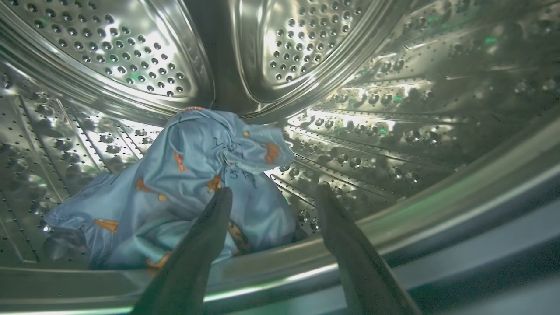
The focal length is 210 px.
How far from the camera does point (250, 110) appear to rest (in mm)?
344

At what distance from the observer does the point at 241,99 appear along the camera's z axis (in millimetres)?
331

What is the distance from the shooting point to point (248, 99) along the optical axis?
332 millimetres

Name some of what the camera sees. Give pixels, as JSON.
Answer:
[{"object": "clothes", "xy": [188, 184]}]
